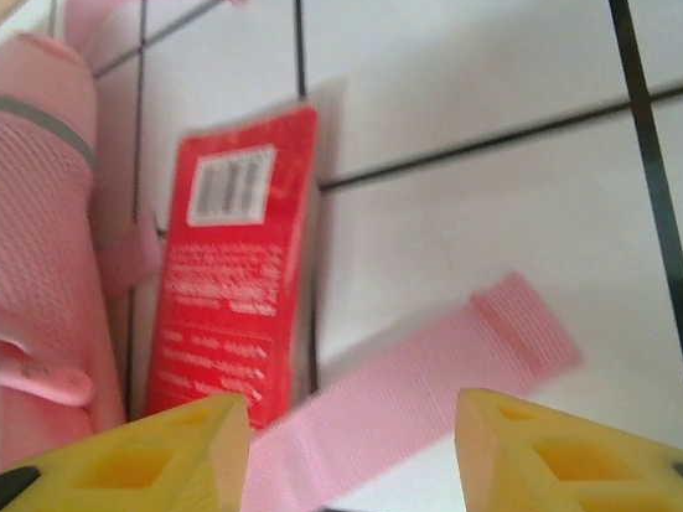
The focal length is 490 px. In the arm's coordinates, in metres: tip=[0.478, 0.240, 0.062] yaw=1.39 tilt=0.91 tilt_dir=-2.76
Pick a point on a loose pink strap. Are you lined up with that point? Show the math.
Loose pink strap: at (440, 367)
Going straight down, the gripper lands at: (447, 401)
Offset right in the image ≈ -0.001 m
Offset up in the image ≈ 0.008 m
Image right, in the arm's axes = (cos(yaw), sin(yaw)) = (cos(1.39), sin(1.39)) = (0.180, 0.984)
Image up, in the arm's axes = (-sin(yaw), cos(yaw)) = (-0.984, 0.180)
Move = offset right · image right + offset up · image up = -0.001 · (0.180, 0.984) + 0.008 · (-0.984, 0.180) = (-0.008, 0.000) m
Target = tip + move = (0.478, 0.240) + (-0.008, 0.000) = (0.470, 0.240) m
Length of the move = √((-0.008)² + 0.000²) = 0.008 m
Lined up (within 0.02 m)? 0.008 < 0.02, so yes
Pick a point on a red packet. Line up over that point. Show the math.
Red packet: at (236, 269)
Going straight down, the gripper lands at: (447, 401)
Offset right in the image ≈ -0.069 m
Offset up in the image ≈ 0.041 m
Image right, in the arm's axes = (cos(yaw), sin(yaw)) = (cos(1.39), sin(1.39)) = (0.180, 0.984)
Image up, in the arm's axes = (-sin(yaw), cos(yaw)) = (-0.984, 0.180)
Move = offset right · image right + offset up · image up = -0.069 · (0.180, 0.984) + 0.041 · (-0.984, 0.180) = (-0.053, -0.061) m
Target = tip + move = (0.478, 0.240) + (-0.053, -0.061) = (0.425, 0.179) m
Length of the move = √((-0.053)² + (-0.061)²) = 0.081 m
Lined up before the move (within 0.02 m)? 0.081 ≥ 0.02, so no
